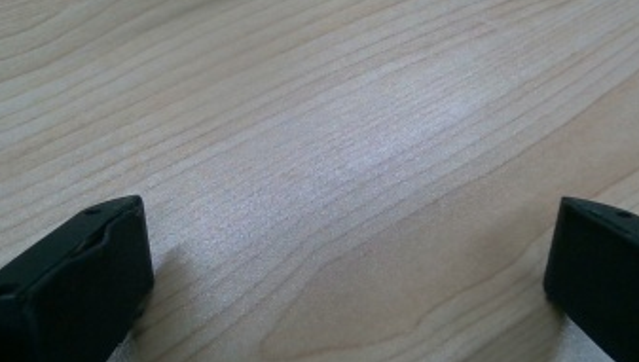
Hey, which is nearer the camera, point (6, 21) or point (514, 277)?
Point (514, 277)
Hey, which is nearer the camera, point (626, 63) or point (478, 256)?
Point (478, 256)
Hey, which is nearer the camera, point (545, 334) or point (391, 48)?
Point (545, 334)
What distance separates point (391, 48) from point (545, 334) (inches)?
3.6 inches
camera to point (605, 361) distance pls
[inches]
3.6 inches
